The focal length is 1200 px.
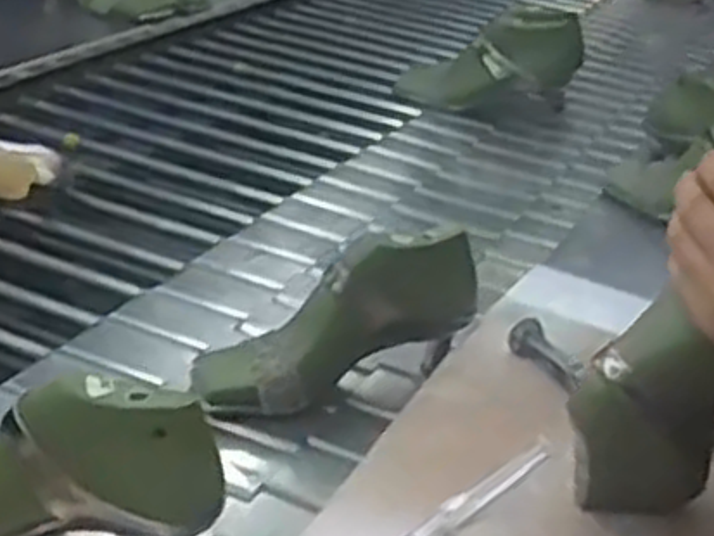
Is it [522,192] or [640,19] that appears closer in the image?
[522,192]

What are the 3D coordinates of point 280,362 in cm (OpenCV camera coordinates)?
(-5.6, 6.9, 90.2)

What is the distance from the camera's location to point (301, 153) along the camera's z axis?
1.435 meters

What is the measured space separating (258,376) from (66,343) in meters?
0.179

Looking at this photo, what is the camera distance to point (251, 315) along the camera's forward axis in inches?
41.37

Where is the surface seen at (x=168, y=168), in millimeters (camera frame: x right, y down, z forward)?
(-212, -113, 1364)

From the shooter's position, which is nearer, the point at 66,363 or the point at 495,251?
the point at 66,363

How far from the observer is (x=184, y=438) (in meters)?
0.682

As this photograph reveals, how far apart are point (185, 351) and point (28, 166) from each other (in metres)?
0.307

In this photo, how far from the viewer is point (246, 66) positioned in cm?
173.3

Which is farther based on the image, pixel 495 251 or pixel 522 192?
pixel 522 192

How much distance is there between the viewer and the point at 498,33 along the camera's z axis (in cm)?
156.8

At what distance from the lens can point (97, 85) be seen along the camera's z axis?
1582 millimetres

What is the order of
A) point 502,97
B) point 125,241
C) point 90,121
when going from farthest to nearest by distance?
point 502,97
point 90,121
point 125,241

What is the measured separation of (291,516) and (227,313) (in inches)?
10.81

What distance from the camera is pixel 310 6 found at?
7.103 ft

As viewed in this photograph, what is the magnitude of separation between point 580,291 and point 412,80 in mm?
735

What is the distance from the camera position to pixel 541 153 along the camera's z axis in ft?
5.237

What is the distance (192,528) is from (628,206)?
736 mm

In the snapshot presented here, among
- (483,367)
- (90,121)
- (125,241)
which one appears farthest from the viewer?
(90,121)

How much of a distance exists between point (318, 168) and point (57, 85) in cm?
38.7

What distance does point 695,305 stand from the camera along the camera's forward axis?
0.650 meters

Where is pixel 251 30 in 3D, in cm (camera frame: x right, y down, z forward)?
(-17.1, -38.6, 193.8)
